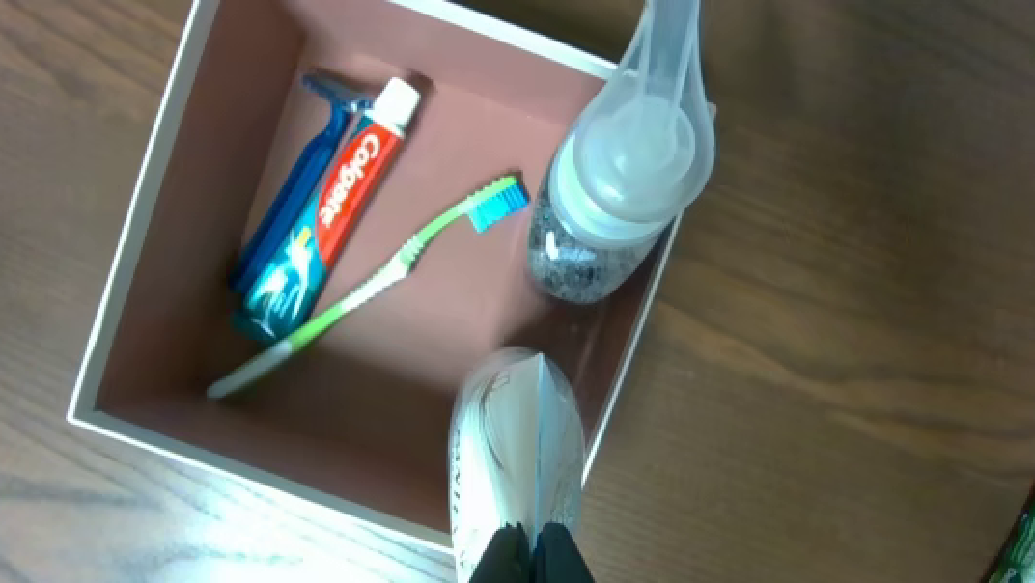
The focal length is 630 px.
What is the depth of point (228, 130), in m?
0.269
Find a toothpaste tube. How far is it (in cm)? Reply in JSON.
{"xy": [284, 296], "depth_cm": 30.7}
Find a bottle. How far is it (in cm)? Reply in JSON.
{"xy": [626, 176], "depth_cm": 15.1}
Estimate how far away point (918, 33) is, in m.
0.317
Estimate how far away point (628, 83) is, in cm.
14.6
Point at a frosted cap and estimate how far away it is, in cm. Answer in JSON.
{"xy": [400, 97], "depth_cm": 29.5}
